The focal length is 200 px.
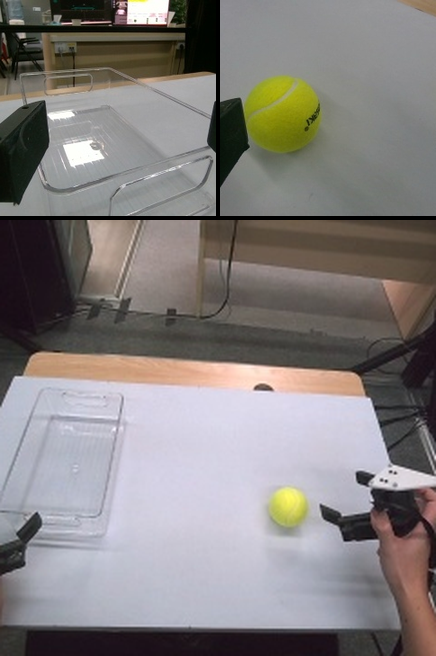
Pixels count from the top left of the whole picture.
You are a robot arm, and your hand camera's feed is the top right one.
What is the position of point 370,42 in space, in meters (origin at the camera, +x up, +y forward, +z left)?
(0.096, 0.282, -0.062)

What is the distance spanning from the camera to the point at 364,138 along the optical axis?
195 mm

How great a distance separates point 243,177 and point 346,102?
127mm

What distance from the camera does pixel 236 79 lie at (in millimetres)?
240

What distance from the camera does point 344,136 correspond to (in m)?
0.20

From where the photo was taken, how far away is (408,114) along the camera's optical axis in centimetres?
21.1

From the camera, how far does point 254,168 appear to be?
17.9 centimetres

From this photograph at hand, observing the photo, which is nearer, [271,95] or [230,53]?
[271,95]

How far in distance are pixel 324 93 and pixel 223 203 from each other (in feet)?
0.47

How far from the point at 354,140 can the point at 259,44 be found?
0.634 feet

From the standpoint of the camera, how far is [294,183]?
0.17 metres

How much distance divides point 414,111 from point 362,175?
0.09 meters

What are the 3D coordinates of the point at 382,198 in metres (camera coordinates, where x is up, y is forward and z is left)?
(-0.076, 0.164, -0.046)

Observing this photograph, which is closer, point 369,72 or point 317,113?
point 317,113

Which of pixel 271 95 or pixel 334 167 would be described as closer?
pixel 271 95

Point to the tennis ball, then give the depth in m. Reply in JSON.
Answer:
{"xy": [283, 113], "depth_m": 0.146}

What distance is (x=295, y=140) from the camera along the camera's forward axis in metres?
0.15

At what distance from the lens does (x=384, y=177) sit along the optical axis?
0.17 metres
